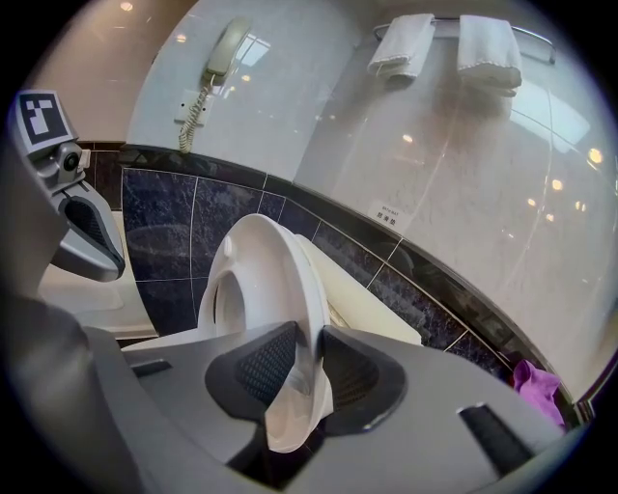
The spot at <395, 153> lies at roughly 28.4 cm from the camera.
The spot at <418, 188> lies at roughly 25.7 cm from the camera.
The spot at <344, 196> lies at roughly 39.4 cm from the camera.
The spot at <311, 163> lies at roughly 48.7 cm from the camera.
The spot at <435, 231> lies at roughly 24.0 cm from the camera.
